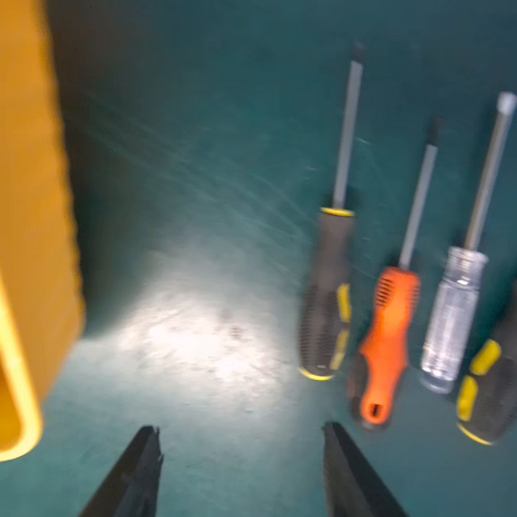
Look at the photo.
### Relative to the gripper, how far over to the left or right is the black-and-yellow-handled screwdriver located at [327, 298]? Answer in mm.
Roughly 47 mm right.

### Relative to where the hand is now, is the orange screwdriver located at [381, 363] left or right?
Right.

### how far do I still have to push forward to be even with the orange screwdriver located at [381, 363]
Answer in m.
Roughly 0.087 m.

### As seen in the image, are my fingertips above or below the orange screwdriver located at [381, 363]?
The fingertips appear below the orange screwdriver located at [381, 363] in the image.

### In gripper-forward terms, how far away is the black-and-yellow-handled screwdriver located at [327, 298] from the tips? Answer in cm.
8.9 cm along the approach axis.

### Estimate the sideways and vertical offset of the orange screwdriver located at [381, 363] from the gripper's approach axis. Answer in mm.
You'd move 79 mm right and 45 mm down.

